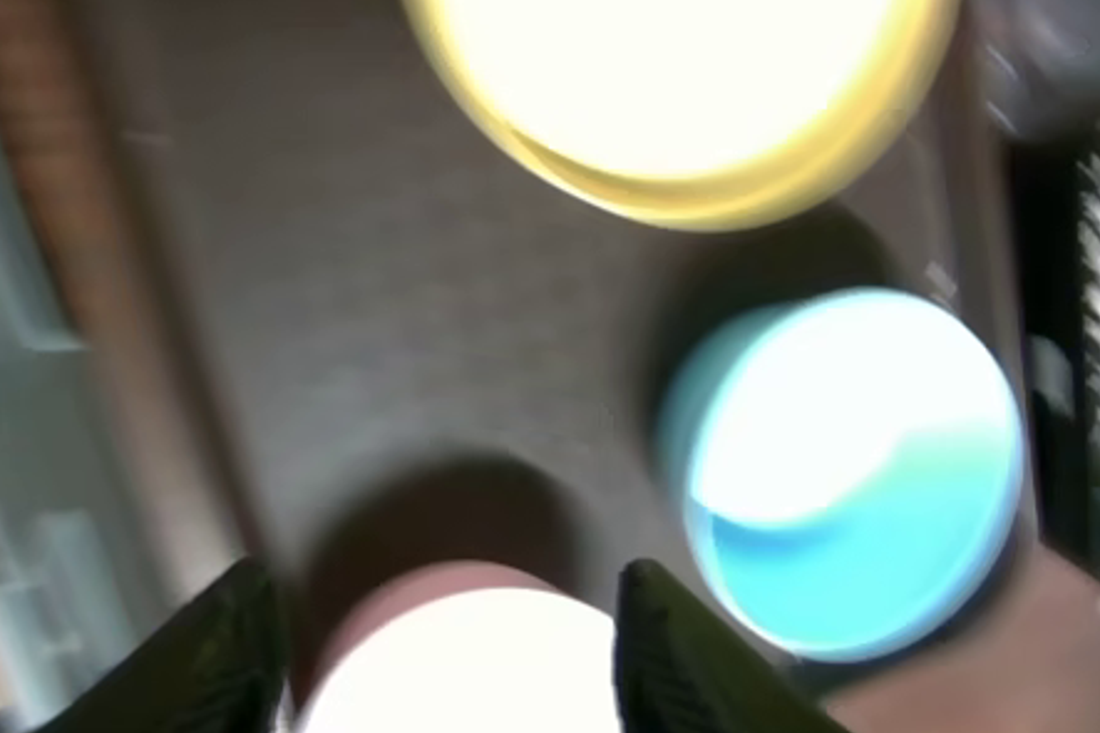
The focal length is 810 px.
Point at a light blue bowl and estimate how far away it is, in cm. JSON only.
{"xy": [840, 443], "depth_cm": 30.7}
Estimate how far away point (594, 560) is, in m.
0.293
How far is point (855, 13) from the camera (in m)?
0.273
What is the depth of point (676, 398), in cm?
28.5
